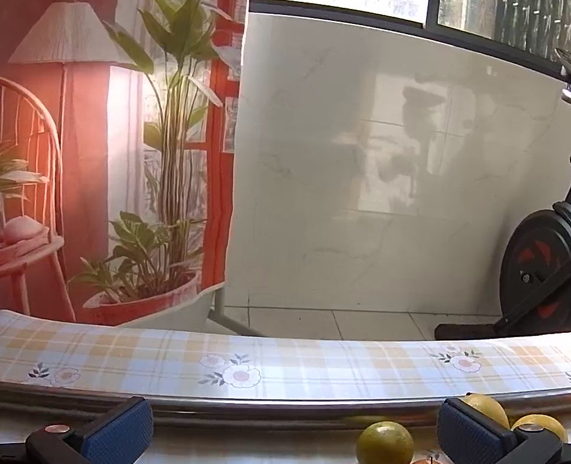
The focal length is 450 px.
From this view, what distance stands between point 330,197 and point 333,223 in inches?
3.51

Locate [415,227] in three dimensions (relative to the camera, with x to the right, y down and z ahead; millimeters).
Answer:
(460, -22, 1554)

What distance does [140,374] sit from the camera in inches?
17.63

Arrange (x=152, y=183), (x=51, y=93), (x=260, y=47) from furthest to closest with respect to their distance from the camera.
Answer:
(x=260, y=47) > (x=152, y=183) > (x=51, y=93)

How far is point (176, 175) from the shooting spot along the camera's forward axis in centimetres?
107.9

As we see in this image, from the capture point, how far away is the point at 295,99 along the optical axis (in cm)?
136.4

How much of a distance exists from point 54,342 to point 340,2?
1.395 metres

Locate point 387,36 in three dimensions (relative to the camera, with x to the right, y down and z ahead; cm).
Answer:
(31.8, -63.6, 131.4)

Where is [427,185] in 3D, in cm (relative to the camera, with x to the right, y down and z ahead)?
(49.1, -16.9, 150.3)

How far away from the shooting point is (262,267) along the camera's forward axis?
1545mm

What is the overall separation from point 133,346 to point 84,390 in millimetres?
124

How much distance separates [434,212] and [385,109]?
40.9 centimetres

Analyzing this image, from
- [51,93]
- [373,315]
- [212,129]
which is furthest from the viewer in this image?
[373,315]

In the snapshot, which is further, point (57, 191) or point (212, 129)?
point (212, 129)

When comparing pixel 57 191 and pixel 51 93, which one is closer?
pixel 51 93

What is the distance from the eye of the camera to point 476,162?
148.0 cm

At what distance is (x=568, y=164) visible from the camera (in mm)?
1461

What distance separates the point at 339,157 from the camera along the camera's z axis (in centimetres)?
144.6

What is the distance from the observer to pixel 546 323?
3.917 feet

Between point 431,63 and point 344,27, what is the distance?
1.019 feet

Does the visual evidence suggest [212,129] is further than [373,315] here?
No

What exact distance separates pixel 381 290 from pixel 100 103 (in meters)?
1.175

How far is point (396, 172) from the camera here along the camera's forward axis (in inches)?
58.25
